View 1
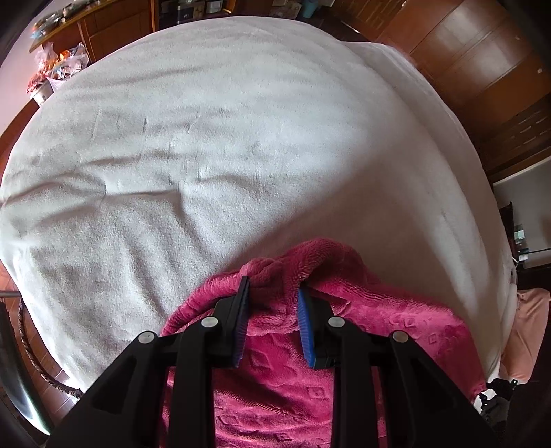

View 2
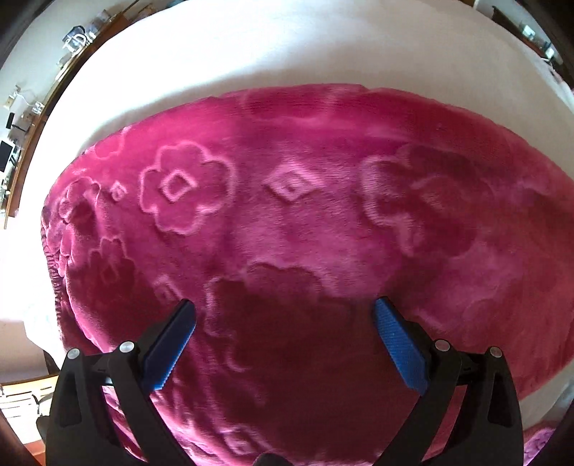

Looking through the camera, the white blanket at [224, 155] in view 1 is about 20.7 cm away.
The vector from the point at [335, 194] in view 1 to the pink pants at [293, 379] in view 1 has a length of 19.7 cm.
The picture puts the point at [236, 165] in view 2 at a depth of 12.7 cm.
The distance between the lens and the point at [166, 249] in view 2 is 13.9 cm.
